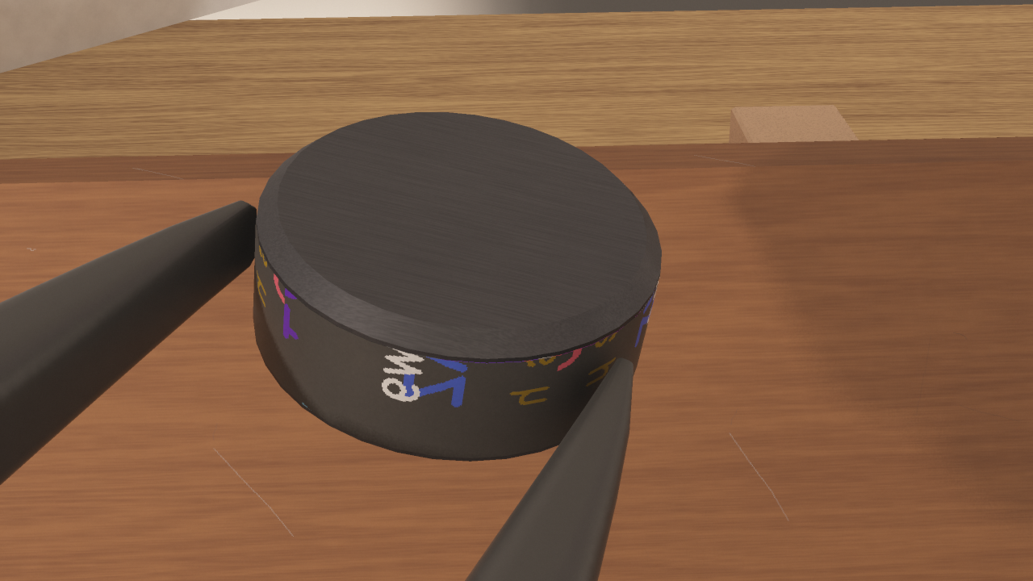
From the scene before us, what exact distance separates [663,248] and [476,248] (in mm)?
185

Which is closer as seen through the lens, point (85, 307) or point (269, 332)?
point (85, 307)

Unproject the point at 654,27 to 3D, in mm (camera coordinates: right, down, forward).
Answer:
(407, -776, 4118)

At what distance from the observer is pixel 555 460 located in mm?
246

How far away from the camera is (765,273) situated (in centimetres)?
46.2

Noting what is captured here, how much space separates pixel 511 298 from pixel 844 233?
21.8 cm

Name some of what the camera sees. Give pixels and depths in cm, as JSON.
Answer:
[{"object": "can", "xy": [449, 282], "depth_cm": 27.0}]

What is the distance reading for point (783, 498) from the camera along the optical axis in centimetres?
50.6

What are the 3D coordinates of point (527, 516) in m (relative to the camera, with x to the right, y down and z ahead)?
(0.002, 0.038, 0.232)

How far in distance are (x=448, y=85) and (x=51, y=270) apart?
10.775 ft

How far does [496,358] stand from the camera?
0.260 m

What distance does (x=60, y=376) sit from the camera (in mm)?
253

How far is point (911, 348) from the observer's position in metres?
0.478

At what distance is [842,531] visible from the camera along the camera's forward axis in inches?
20.25

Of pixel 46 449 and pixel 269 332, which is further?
pixel 46 449

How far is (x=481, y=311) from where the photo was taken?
0.264 metres

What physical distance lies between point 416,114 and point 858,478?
10.26 inches

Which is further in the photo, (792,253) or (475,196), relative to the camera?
(792,253)
